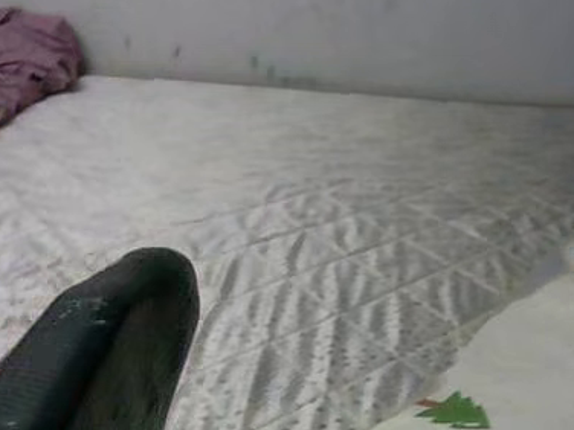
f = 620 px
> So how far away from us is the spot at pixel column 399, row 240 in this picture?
872 mm.
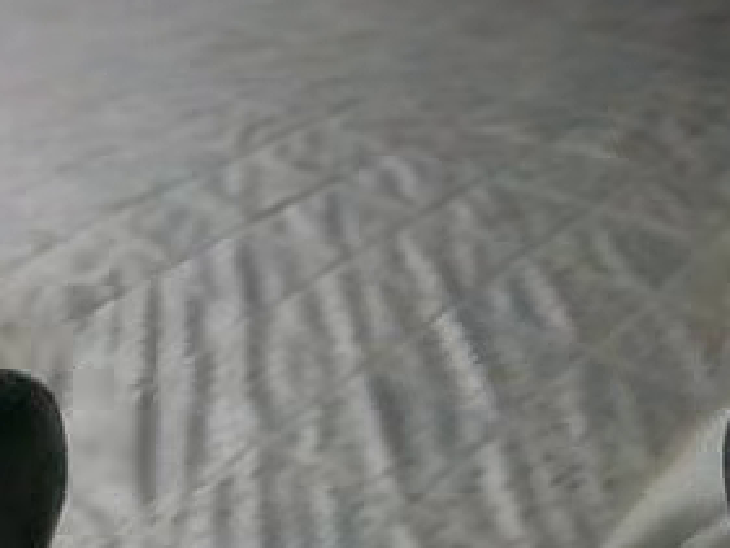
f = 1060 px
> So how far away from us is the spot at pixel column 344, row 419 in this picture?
623 mm.
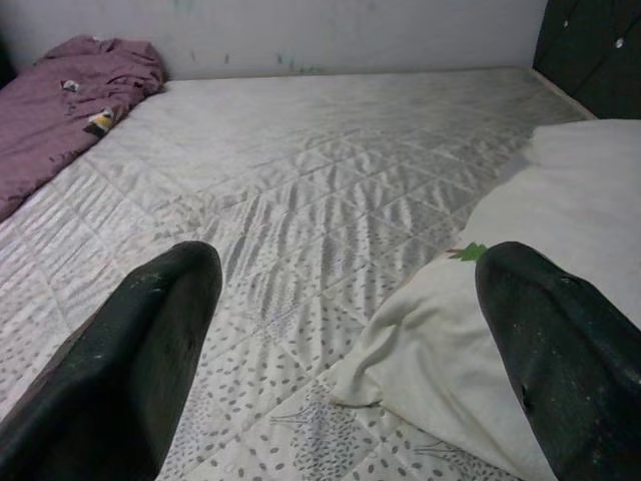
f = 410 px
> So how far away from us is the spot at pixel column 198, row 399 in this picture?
446 mm.
